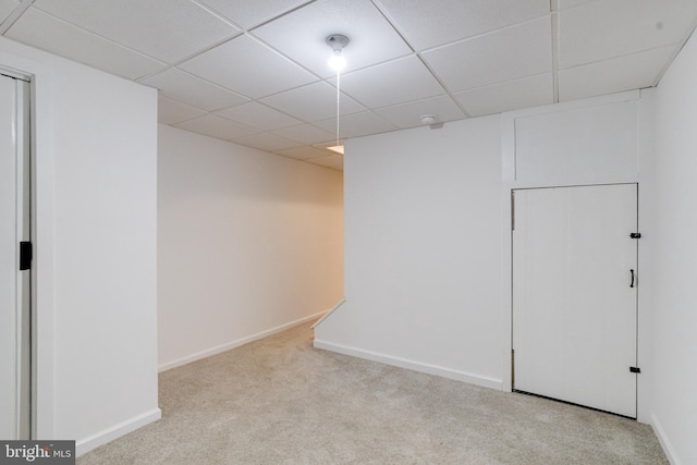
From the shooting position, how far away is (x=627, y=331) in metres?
2.54

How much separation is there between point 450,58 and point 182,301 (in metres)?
3.28

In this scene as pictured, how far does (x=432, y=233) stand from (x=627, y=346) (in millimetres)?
1702

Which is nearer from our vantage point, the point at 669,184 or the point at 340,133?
the point at 669,184

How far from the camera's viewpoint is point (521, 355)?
2.94 m

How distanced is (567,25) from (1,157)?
9.85 ft

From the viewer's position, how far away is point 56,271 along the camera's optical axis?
201 cm

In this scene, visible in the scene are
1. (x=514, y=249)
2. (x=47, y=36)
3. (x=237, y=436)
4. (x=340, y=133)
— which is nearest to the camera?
(x=47, y=36)

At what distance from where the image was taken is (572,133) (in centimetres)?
273

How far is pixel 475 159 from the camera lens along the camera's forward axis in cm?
317

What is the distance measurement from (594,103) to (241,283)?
3.85 meters

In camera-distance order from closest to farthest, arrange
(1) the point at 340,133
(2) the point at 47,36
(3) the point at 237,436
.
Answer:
(2) the point at 47,36 → (3) the point at 237,436 → (1) the point at 340,133

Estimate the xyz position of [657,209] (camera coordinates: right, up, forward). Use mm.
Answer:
(2107, 156, 2369)

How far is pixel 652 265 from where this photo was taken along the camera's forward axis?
243 centimetres

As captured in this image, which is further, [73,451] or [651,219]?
[651,219]

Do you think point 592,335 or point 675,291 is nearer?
point 675,291

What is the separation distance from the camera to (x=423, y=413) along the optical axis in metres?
2.60

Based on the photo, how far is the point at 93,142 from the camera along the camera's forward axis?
217cm

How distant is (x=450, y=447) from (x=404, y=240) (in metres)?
1.87

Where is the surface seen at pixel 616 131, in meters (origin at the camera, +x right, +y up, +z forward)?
(1.99, 0.75, 2.57)

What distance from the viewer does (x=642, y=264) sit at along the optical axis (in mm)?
2479

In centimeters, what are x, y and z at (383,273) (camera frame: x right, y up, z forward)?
(38, -44, 369)

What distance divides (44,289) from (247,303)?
2413mm
